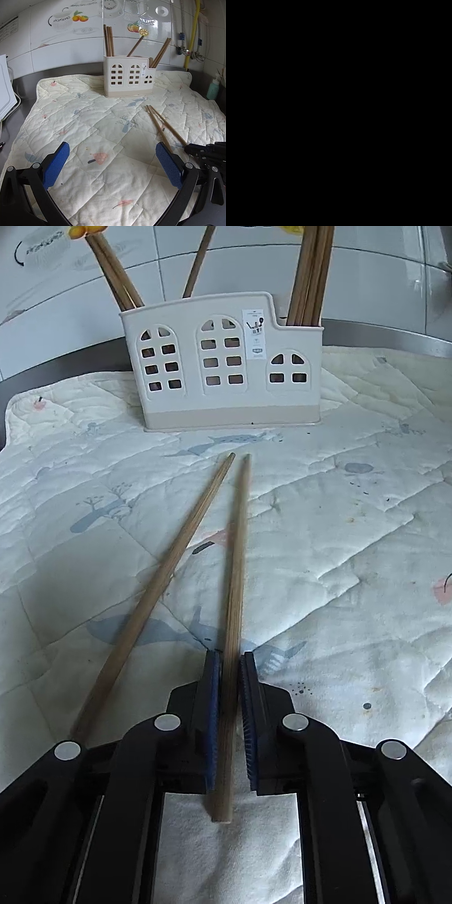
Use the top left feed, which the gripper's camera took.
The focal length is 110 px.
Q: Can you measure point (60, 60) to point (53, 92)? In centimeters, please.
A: about 14.2 centimeters
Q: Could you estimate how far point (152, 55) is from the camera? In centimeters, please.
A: about 42.2 centimeters
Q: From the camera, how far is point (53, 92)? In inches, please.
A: about 15.4 inches
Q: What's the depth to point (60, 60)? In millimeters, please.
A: about 370 millimeters
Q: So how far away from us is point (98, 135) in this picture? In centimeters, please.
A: about 22.4 centimeters
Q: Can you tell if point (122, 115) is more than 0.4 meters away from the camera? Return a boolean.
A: false
